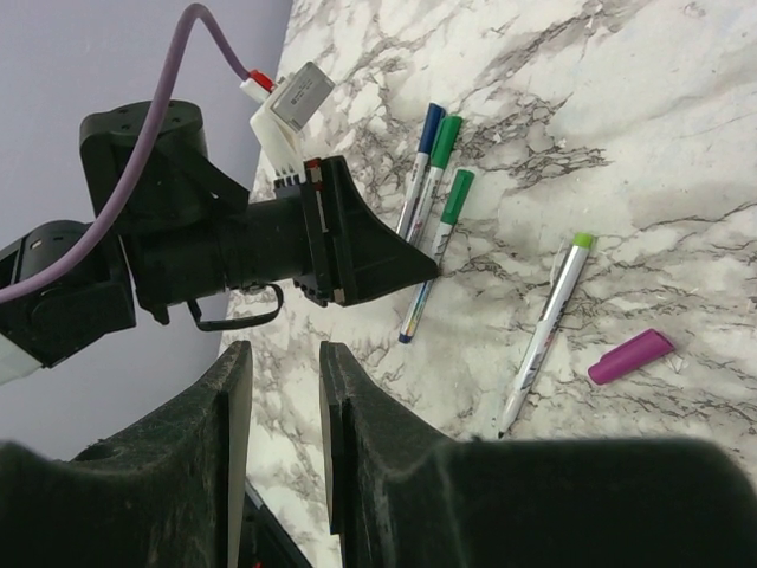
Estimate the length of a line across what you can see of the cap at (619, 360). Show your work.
True size ≈ 4.2 cm
Endpoints: (589, 376), (667, 337)
Size in the image = √((667 - 589)² + (376 - 337)²) = 87 px
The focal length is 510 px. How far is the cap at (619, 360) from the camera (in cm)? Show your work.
Depth = focal length · true size / size in the image = 510 · 4.2 / 87 = 24.6 cm
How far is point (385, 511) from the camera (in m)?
0.050
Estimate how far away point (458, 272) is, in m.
0.380
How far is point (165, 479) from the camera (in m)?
0.055
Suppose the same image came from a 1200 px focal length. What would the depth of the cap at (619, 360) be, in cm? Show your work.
Depth = focal length · true size / size in the image = 1200 · 4.2 / 87 = 57.9 cm
